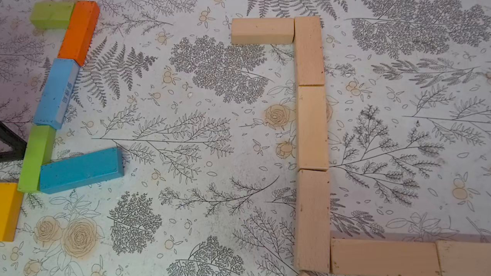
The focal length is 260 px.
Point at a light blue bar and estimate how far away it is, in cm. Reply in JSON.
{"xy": [57, 94], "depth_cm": 31.8}
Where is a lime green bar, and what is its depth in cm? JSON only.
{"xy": [38, 157], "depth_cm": 29.8}
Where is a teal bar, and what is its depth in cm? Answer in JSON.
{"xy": [81, 169], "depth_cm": 28.7}
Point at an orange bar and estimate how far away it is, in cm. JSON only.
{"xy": [80, 31], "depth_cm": 34.4}
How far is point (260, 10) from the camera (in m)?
0.341
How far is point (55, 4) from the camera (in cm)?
36.2
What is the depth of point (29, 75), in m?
0.351
